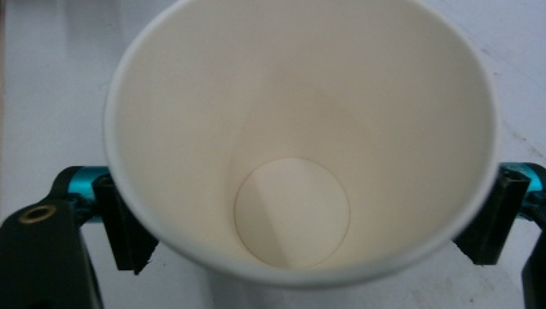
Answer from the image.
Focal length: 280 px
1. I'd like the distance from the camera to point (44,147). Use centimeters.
Around 15.8cm.
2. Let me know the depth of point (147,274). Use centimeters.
Around 12.2cm.
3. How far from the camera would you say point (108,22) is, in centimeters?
Around 21.0cm.
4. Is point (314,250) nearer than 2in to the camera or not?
No.
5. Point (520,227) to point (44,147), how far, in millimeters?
Around 245mm.
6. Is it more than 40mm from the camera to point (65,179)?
Yes.
